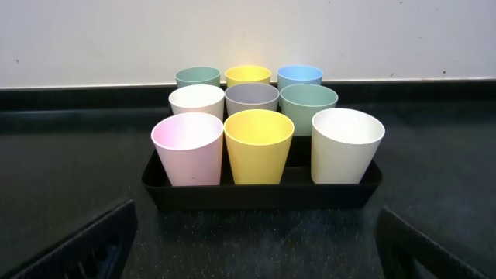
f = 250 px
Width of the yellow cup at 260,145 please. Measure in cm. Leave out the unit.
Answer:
6.5
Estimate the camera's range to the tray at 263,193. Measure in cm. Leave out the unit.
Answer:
27.5
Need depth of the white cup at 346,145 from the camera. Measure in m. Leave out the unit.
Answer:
0.244
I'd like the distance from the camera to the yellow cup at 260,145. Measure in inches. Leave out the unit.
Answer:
9.6
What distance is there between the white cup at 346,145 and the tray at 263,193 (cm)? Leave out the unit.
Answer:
10.0
